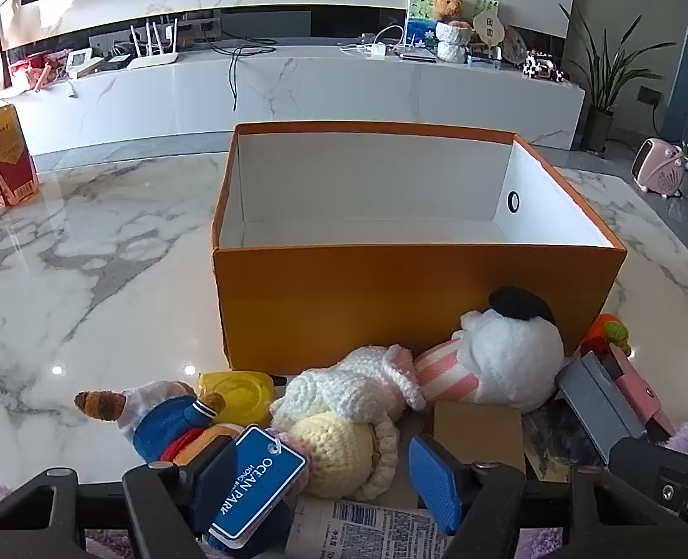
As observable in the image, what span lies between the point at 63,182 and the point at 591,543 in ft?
2.152

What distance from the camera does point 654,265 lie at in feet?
1.405

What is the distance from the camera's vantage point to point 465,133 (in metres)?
0.394

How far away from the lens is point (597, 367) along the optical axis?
248 millimetres

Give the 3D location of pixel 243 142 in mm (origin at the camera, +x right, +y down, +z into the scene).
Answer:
(-85, -121, 385)

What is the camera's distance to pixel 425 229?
43.8 cm

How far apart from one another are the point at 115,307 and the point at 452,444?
29.1 centimetres

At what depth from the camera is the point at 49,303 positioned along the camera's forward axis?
362mm

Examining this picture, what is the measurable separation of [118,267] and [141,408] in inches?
8.76

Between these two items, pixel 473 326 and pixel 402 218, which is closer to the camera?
pixel 473 326

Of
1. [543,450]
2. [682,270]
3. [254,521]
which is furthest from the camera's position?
[682,270]

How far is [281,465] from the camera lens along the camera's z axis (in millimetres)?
192

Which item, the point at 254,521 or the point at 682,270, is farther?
the point at 682,270

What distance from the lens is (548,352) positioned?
0.243 m

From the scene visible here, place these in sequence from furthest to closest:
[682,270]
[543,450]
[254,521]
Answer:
[682,270] → [543,450] → [254,521]

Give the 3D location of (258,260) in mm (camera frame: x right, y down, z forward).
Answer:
(-45, -10, 243)

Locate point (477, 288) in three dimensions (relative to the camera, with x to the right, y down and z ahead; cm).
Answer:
(7.7, 0.4, 26.3)

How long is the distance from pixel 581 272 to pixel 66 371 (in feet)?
1.210

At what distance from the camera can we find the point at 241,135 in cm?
38.1

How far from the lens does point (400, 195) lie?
1.411 ft

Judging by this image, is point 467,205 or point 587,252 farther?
point 467,205

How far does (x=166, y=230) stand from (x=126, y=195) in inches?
4.19

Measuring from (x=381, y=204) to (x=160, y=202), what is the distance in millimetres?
241
